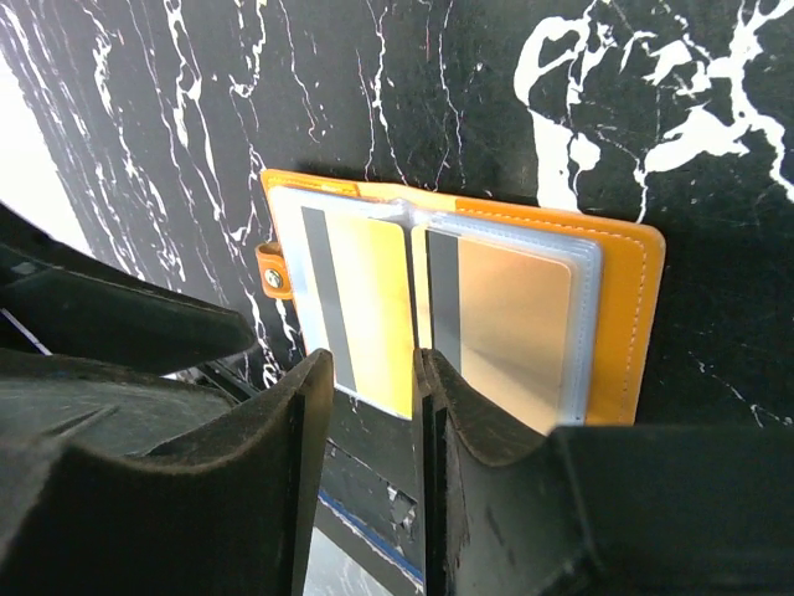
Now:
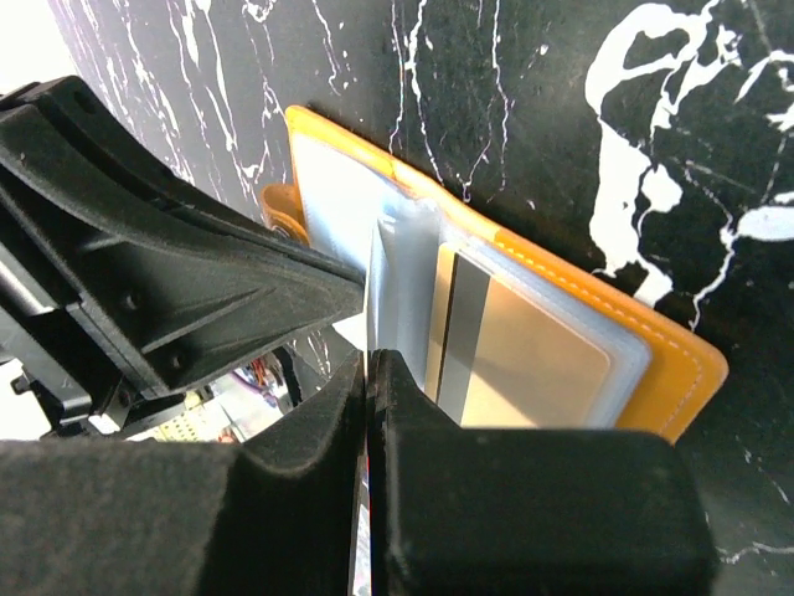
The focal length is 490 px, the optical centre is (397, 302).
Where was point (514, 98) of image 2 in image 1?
[462, 109]
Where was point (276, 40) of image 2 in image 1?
[260, 109]
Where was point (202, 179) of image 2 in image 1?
[190, 256]
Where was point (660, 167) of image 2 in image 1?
[580, 134]
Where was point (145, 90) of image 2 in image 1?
[134, 184]
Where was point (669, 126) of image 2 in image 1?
[579, 101]
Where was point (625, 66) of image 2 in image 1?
[540, 65]
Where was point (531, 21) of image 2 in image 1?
[467, 48]
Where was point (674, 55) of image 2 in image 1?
[571, 49]
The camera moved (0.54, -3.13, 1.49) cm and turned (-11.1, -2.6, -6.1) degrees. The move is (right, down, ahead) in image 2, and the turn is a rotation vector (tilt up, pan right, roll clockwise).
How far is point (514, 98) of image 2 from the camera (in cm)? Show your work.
Match in image 1: (462, 109)
Lens distortion: small
Without the rotation = (462, 109) rotated by (11.1, 2.6, 6.1) degrees = (521, -3)
Parallax in y = -3 − 98 = -101 px
Pixels from centre = -3 − 302 = -305 px
Depth = (focal length × move down − pixels from centre × move ahead) ÷ parallax = (490 × (-3.13) − (-305) × 1.49) ÷ (-101) = (-1533.7 − (-454.45)) ÷ (-101) = -1079.25 ÷ (-101) = 10.7 cm
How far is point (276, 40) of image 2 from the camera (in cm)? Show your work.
Match in image 1: (260, 109)
Lens distortion: small
Without the rotation = (260, 109) rotated by (11.1, 2.6, 6.1) degrees = (299, -22)
Parallax in y = -22 − 40 = -62 px
Pixels from centre = -22 − 302 = -324 px
Depth = (focal length × move down − pixels from centre × move ahead) ÷ parallax = (490 × (-3.13) − (-324) × 1.49) ÷ (-62) = (-1533.7 − (-482.76)) ÷ (-62) = -1050.94 ÷ (-62) = 17.0 cm
